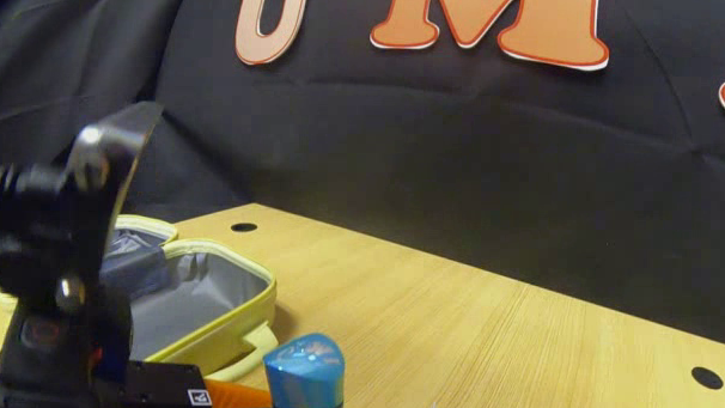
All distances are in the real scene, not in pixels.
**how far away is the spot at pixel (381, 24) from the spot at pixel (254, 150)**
I'd say 41.3cm.

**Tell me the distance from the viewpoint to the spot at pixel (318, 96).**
The depth is 70.0cm.

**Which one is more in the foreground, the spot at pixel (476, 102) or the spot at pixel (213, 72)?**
I'd say the spot at pixel (476, 102).

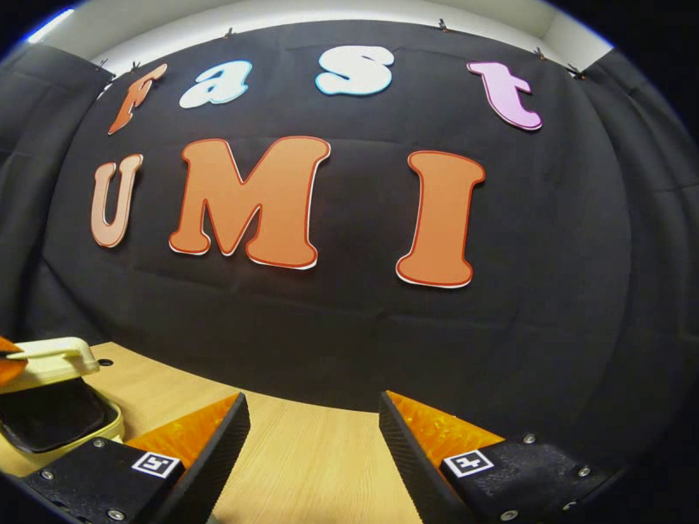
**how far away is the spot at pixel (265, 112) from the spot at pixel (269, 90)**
I'd say 8.8cm.

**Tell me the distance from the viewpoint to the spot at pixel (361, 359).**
The depth is 55.5cm.

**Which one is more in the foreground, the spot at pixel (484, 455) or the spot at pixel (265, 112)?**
I'd say the spot at pixel (484, 455).

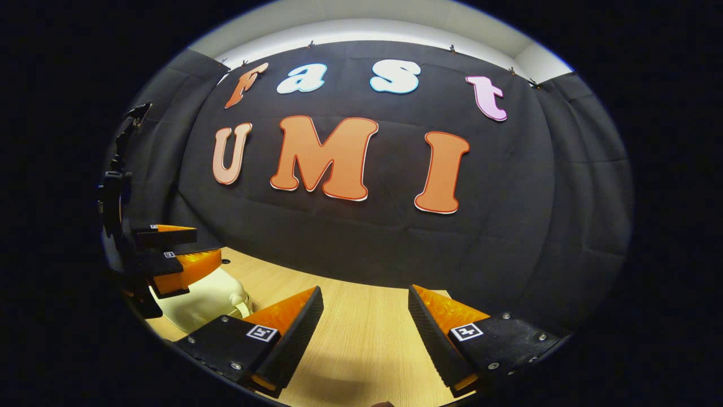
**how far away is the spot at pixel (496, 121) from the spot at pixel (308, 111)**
I'd say 72.7cm.

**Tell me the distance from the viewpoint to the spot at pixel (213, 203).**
The depth is 66.4cm.

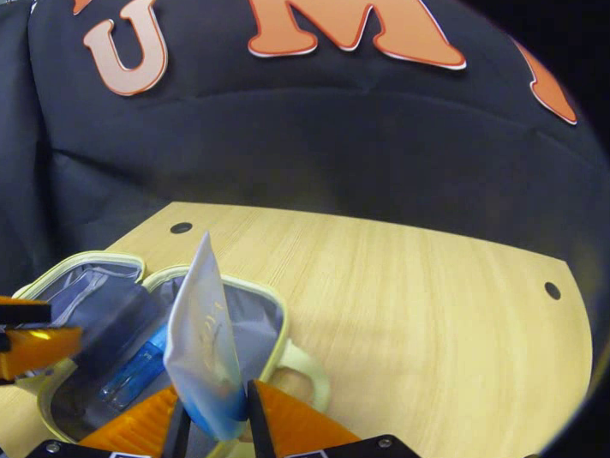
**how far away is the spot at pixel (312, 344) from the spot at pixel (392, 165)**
I'd say 36.9cm.

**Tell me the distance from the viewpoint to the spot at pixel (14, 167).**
The depth is 45.7cm.

